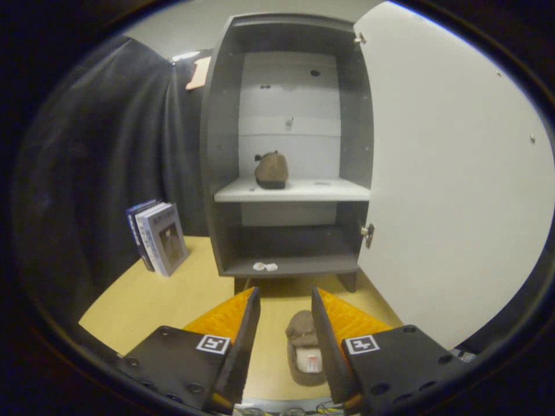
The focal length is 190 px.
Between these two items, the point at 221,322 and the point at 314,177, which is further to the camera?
the point at 314,177

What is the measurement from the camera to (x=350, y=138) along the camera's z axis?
0.49 m

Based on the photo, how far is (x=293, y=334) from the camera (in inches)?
11.78

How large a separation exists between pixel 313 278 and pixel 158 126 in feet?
3.23

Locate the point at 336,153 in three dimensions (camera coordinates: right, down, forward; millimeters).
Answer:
(195, -212, 589)

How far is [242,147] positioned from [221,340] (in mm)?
602

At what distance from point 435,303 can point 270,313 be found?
357mm

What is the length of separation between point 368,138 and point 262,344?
1.880 ft

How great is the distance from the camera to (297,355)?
0.26 meters

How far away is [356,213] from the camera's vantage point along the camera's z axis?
45.8 cm

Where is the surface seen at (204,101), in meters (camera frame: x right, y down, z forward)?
(-0.142, -0.229, 0.285)

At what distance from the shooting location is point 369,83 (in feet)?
1.02

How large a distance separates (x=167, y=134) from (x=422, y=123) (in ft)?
3.01

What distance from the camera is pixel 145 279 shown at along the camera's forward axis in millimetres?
465

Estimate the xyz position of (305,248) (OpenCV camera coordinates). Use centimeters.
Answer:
(7.5, 12.4, 49.7)

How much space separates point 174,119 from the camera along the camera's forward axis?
0.70 metres

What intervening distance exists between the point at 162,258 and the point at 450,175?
0.68m

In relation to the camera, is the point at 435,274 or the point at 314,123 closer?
the point at 435,274

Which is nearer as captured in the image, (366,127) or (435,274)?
(435,274)

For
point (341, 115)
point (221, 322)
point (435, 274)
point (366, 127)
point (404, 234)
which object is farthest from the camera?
point (341, 115)

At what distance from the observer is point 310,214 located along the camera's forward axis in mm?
637

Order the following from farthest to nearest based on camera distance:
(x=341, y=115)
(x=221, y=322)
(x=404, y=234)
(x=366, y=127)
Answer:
(x=341, y=115) → (x=366, y=127) → (x=404, y=234) → (x=221, y=322)

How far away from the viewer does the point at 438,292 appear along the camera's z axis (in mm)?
165
